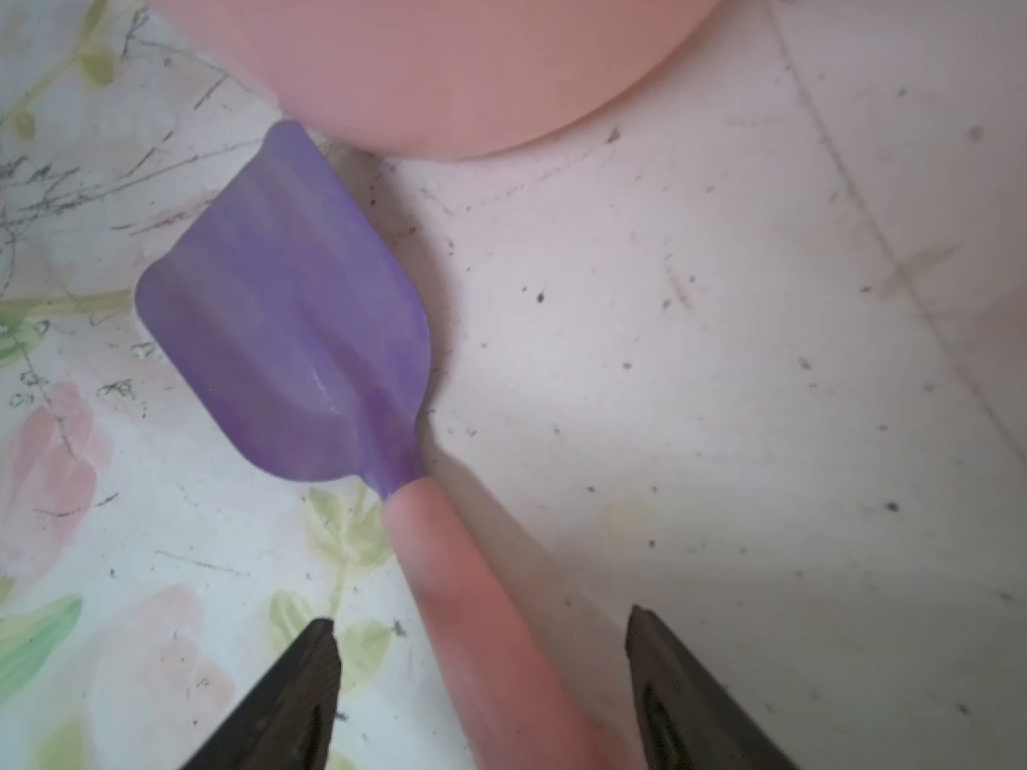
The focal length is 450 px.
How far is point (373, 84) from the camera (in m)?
0.094
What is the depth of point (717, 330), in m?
0.107
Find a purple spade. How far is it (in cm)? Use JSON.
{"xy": [281, 313], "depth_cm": 13.2}
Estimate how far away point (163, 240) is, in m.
0.172
